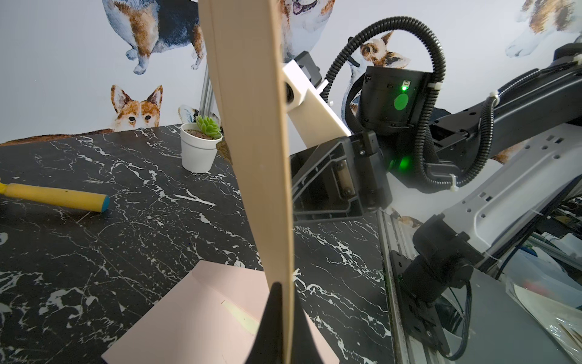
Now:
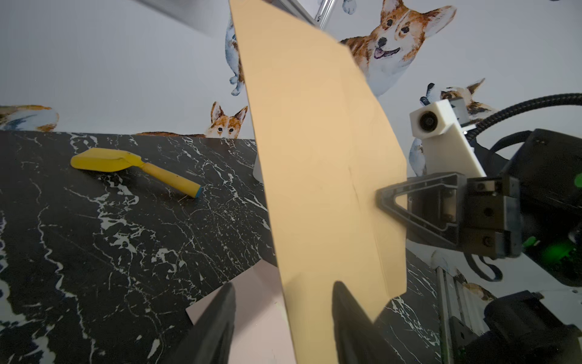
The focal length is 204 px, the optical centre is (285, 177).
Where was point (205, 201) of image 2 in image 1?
[120, 212]
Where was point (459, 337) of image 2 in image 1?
[398, 267]
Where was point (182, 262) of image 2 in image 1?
[91, 298]
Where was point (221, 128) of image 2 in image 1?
[133, 117]
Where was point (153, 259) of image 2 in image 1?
[42, 310]
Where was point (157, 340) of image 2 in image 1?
out of view
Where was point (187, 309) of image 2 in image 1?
[104, 355]
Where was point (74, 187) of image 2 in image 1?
out of view
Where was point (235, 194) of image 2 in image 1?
[161, 193]
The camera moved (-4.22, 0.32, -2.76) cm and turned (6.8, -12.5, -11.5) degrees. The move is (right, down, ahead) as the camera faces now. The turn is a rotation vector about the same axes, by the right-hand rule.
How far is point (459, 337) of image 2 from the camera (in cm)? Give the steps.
Same point in image 1: (398, 267)
Lens distortion: small, but non-square pixels can throw off triangulation
Depth ≈ 39.0 cm
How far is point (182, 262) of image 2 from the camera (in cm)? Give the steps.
Same point in image 1: (91, 298)
Lens distortion: small, but non-square pixels can throw off triangulation
Depth ≈ 27.6 cm
